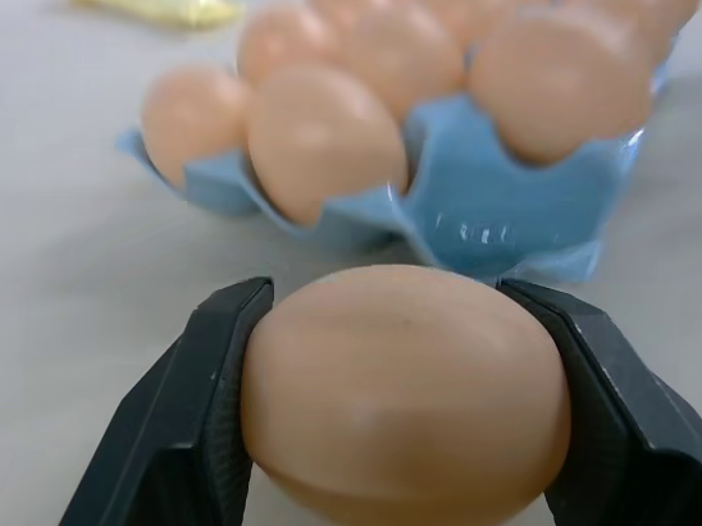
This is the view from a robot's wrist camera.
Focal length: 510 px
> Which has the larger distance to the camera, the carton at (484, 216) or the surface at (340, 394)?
The carton at (484, 216).
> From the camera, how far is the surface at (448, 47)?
14.9 centimeters.
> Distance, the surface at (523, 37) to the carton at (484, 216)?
5.0 centimeters.
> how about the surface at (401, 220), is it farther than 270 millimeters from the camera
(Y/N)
N.
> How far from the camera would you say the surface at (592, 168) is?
12.6 centimeters.
